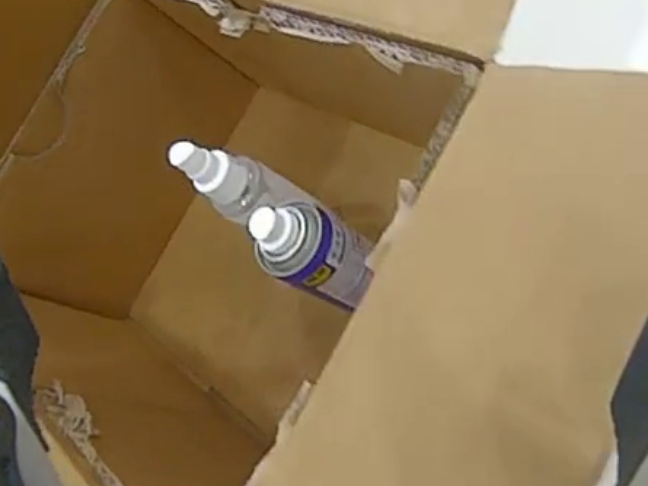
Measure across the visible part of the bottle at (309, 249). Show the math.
Actual size ≈ 4.3 cm
Edge pixels: (291, 285), (329, 211)
Size in pixels = √((329 - 291)² + (285 - 211)²) = 83 px
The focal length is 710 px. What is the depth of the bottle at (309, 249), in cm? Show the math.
Depth = focal length × actual size / size in pixels = 710 × 4.3 / 83 = 36.8 cm
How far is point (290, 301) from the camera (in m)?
0.475
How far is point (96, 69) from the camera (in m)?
0.462
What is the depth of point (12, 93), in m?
0.434
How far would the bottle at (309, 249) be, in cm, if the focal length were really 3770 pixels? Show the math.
Depth = focal length × actual size / size in pixels = 3770 × 4.3 / 83 = 195.3 cm
